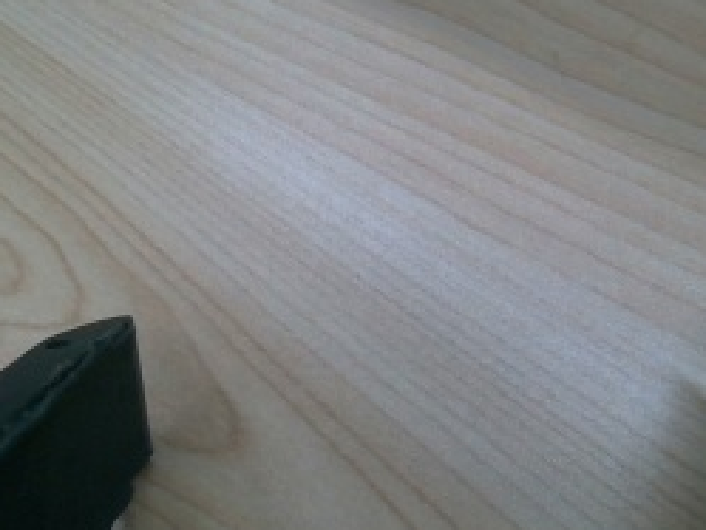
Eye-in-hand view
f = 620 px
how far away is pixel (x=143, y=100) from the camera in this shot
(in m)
0.135 m or so.
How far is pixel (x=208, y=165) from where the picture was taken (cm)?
I'd estimate 12.6 cm.
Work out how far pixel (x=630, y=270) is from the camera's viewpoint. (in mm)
Around 110 mm.
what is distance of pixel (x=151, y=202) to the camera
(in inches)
Estimated at 4.8 in.
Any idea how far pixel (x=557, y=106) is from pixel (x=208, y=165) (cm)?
Roughly 7.3 cm in a straight line.
